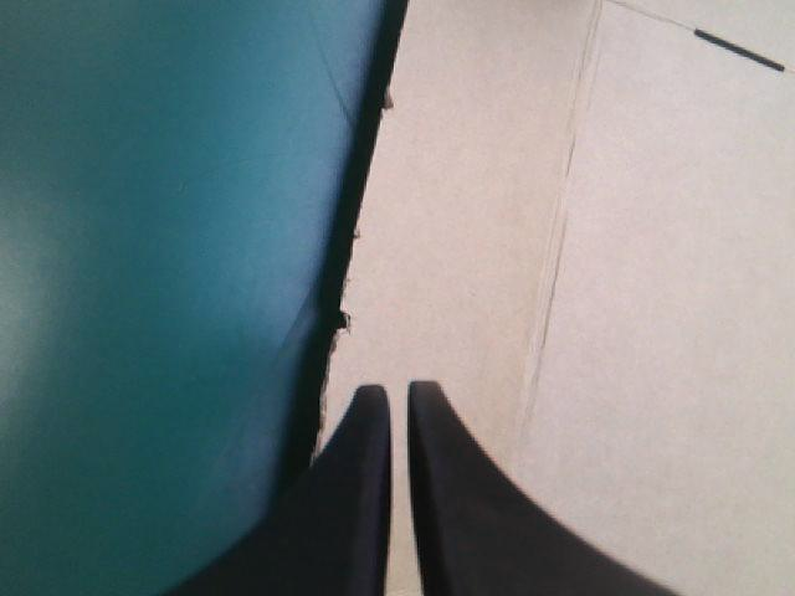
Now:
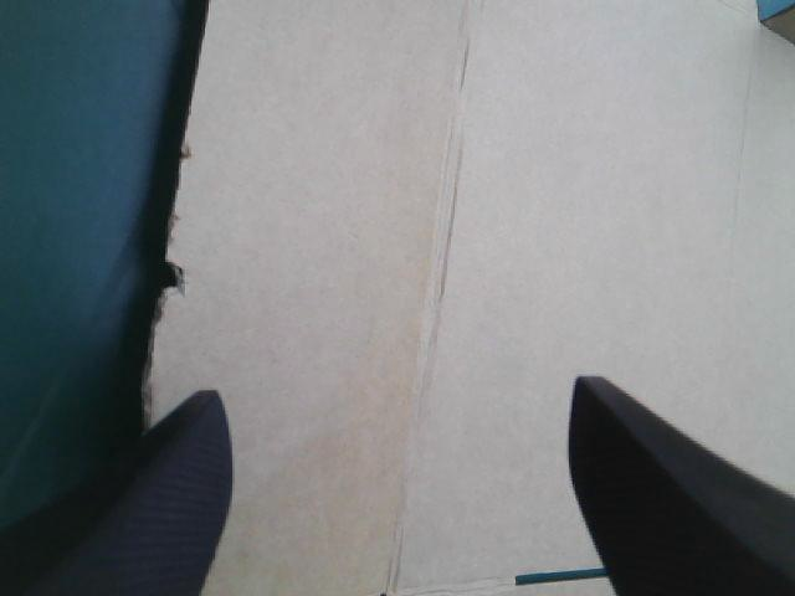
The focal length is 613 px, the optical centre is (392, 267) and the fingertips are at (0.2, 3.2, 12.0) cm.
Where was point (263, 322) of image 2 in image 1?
[402, 357]
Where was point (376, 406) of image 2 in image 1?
[485, 430]
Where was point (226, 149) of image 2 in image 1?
[384, 231]
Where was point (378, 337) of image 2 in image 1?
[488, 374]
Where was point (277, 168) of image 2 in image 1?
[418, 243]
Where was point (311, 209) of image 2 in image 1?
[440, 273]
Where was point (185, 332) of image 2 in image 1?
[350, 360]
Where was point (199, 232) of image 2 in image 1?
[362, 291]
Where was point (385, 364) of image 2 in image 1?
[493, 396]
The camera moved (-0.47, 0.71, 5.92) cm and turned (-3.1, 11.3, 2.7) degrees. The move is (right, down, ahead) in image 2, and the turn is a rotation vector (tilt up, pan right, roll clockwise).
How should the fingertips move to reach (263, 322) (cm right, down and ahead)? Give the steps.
In image 1: (402, 357)
Lens distortion: small
Corrected for the turn = (402, 357) rotated by (3.1, -11.3, -2.7) degrees = (284, 327)
Shift in x = 284 − 263 = 21 px
Pixels from centre = 284 − 392 = -108 px
Depth = (focal length × move right − pixels from centre × move ahead) ÷ shift = (613 × (-0.47) − (-108) × 5.92) ÷ 21 = (-288.11 − (-639.36)) ÷ 21 = 351.25 ÷ 21 = 16.7 cm
Right of the camera = (x − centre x) × depth ÷ focal length = (263 − 392) × 16.7 ÷ 613 = -3.5 cm
Down from the camera = (y − centre y) × depth ÷ focal length = (322 − 267) × 16.7 ÷ 613 = 1.5 cm
Offset = (right, down, depth) − fingertips = (-3.5, 1.5, 16.7) − (0.2, 3.2, 12.0) = (-3.7, -1.7, 4.7) cm
Between the fingers? no
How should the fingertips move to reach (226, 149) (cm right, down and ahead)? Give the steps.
In image 1: (384, 231)
Lens distortion: small
Corrected for the turn = (384, 231) rotated by (3.1, -11.3, -2.7) degrees = (258, 200)
Shift in y = 200 − 149 = 51 px
Pixels from centre = 200 − 267 = -67 px
Depth = (focal length × move down − pixels from centre × move ahead) ÷ shift = (613 × 0.71 − (-67) × 5.92) ÷ 51 = (435.23 − (-396.64)) ÷ 51 = 831.87 ÷ 51 = 16.3 cm
Right of the camera = (x − centre x) × depth ÷ focal length = (226 − 392) × 16.3 ÷ 613 = -4.4 cm
Down from the camera = (y − centre y) × depth ÷ focal length = (149 − 267) × 16.3 ÷ 613 = -3.1 cm
Offset = (right, down, depth) − fingertips = (-4.4, -3.1, 16.3) − (0.2, 3.2, 12.0) = (-4.6, -6.3, 4.3) cm
Between the fingers? no
